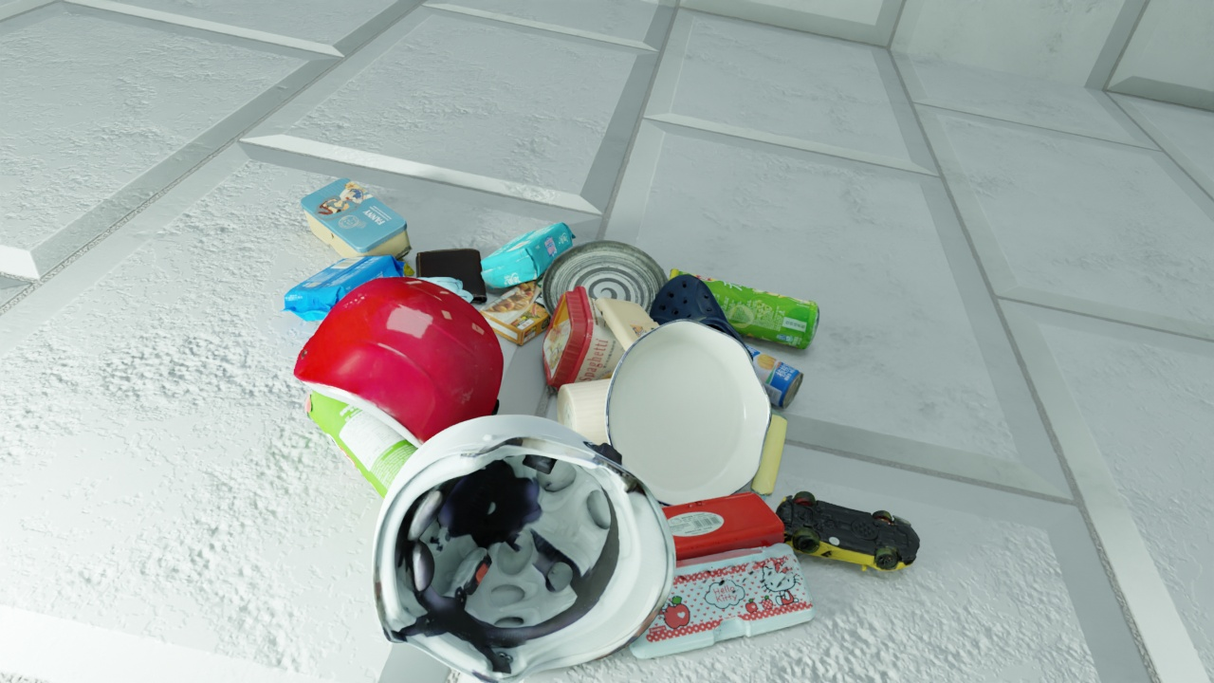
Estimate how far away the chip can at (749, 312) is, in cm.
124.3
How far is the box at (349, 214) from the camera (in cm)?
126.4
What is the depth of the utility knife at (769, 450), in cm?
103.8
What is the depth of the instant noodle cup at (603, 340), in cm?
109.5
